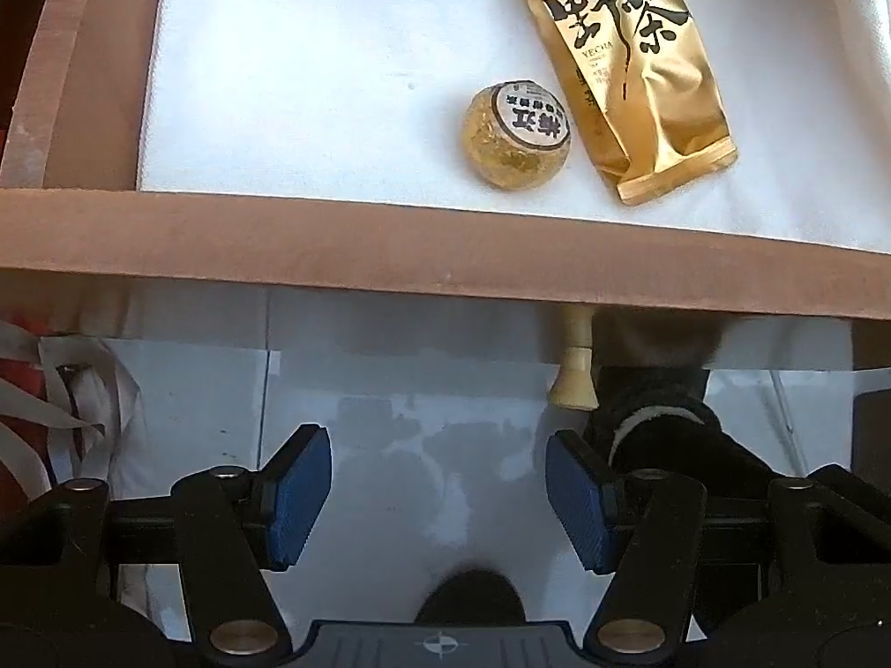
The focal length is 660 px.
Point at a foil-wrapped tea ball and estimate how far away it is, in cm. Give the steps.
Location: (515, 132)
Endpoints: (502, 83), (529, 188)
Size in the image = √((529 - 502)² + (188 - 83)²) = 108 px
Actual size ≈ 3.7 cm
Distance = focal length · actual size / size in the image = 660 · 3.7 / 108 = 22.6 cm
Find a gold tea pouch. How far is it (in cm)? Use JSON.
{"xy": [618, 33], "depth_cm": 22.1}
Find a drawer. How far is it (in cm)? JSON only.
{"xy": [74, 248], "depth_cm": 9.5}
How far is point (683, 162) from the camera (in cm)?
23.6
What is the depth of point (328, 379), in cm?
52.2
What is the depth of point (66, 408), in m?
0.43
